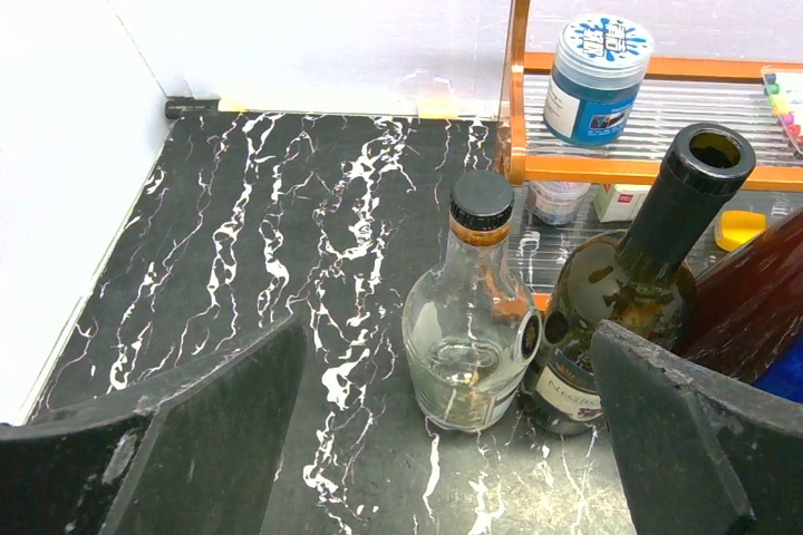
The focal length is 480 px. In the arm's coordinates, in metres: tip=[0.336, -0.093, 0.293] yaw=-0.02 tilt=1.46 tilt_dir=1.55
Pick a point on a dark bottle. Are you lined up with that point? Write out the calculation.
Dark bottle: pixel (623, 281)
Spot straight below the gripper: (440, 486)
Gap right in the image ≈ 0.088 m
Gap up in the image ≈ 0.061 m
Image right, in the arm's axes = (cos(yaw), sin(yaw)) = (cos(-0.02), sin(-0.02)) = (1.000, -0.020)
Image up, in the arm's axes = (-sin(yaw), cos(yaw)) = (0.020, 1.000)
Move = gap right × image right + gap up × image up = 0.088 × (1.000, -0.020) + 0.061 × (0.020, 1.000) = (0.089, 0.059) m
New position = tip + move = (0.336, -0.093) + (0.089, 0.059) = (0.425, -0.034) m
Distance to move = √(0.089² + 0.059²) = 0.107 m
Lined up (within 0.02 m)? 0.107 ≥ 0.02, so no
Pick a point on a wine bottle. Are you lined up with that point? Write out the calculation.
Wine bottle: pixel (772, 284)
Spot straight below the gripper: (440, 486)
Gap right in the image ≈ 0.163 m
Gap up in the image ≈ 0.059 m
Image right, in the arm's axes = (cos(yaw), sin(yaw)) = (cos(-0.02), sin(-0.02)) = (1.000, -0.020)
Image up, in the arm's axes = (-sin(yaw), cos(yaw)) = (0.020, 1.000)
Move = gap right × image right + gap up × image up = 0.163 × (1.000, -0.020) + 0.059 × (0.020, 1.000) = (0.164, 0.056) m
New position = tip + move = (0.336, -0.093) + (0.164, 0.056) = (0.500, -0.037) m
Distance to move = √(0.164² + 0.056²) = 0.173 m
Lined up (within 0.02 m)? 0.173 ≥ 0.02, so no
